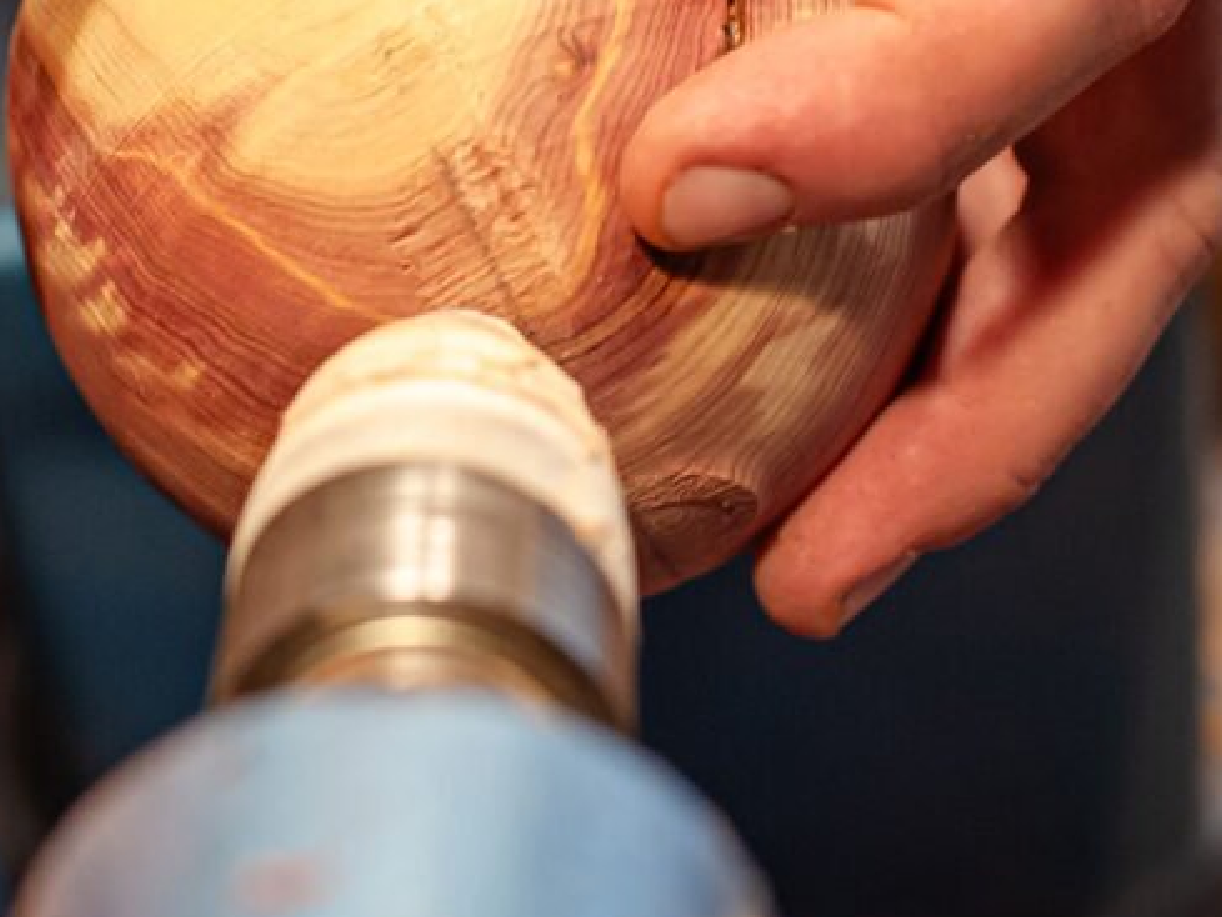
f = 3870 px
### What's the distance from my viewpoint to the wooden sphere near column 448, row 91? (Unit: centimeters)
36 cm.

